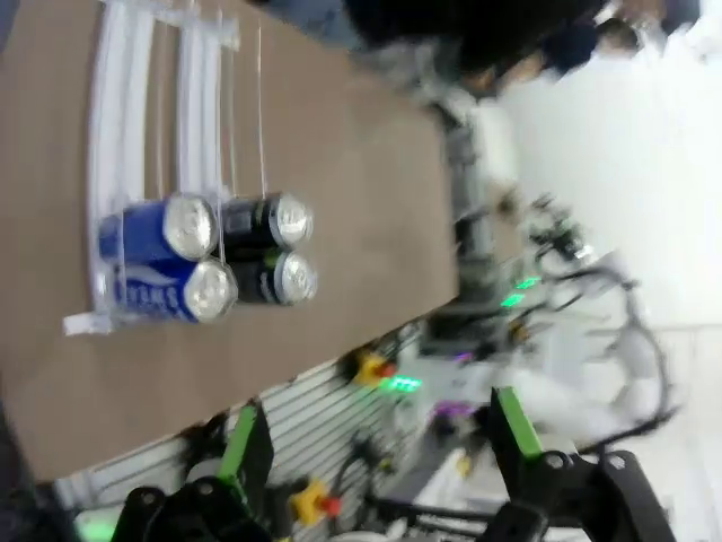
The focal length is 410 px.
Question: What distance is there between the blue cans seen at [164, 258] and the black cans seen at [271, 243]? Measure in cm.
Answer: Estimated: 11.4 cm.

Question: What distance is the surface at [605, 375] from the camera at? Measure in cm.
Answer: Around 354.0 cm.

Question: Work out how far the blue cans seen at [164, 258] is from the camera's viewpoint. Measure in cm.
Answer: Estimated at 28.9 cm.

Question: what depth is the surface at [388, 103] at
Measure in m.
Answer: I'd estimate 0.930 m.

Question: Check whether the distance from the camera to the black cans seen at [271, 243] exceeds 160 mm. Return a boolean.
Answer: True

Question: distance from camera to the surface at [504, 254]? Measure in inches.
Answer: Roughly 111.3 in.

